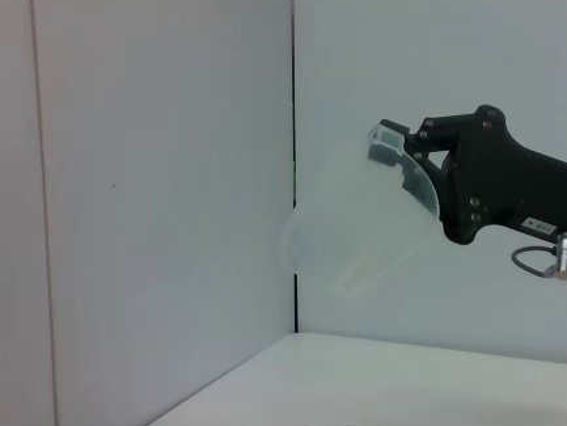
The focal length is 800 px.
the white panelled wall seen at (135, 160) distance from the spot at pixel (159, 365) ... 0.18 metres
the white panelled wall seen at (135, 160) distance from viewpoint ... 0.66 metres
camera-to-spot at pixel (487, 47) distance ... 0.82 metres
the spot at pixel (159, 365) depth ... 0.70 metres
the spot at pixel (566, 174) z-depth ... 0.49 metres
